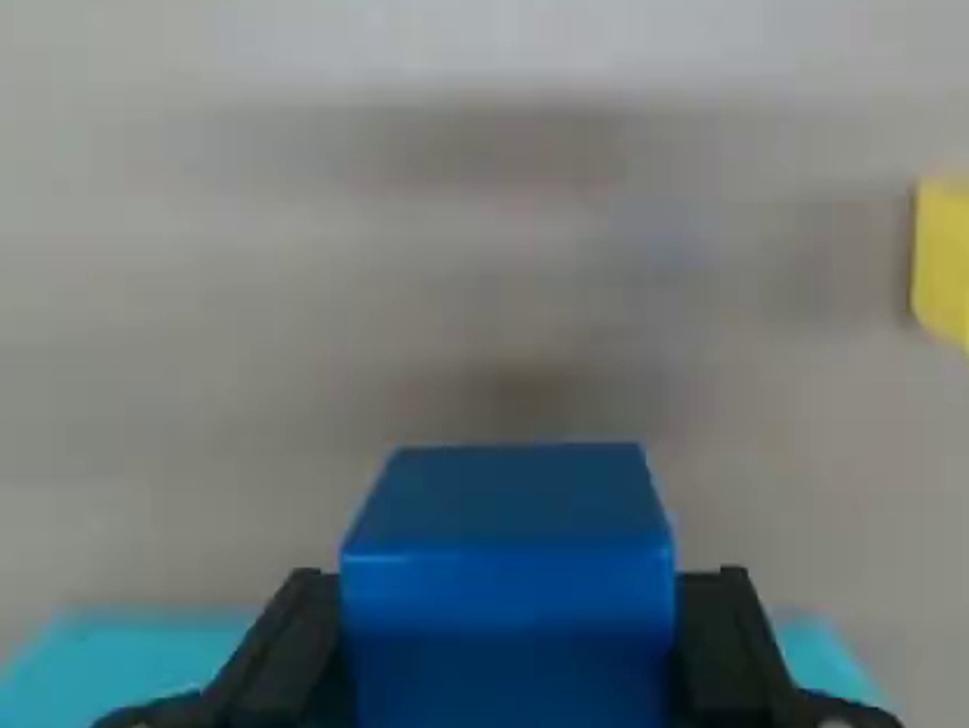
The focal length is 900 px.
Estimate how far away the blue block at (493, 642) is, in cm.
11.9
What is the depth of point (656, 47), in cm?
28.9
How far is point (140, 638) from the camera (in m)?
0.33
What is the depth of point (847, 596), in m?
0.35
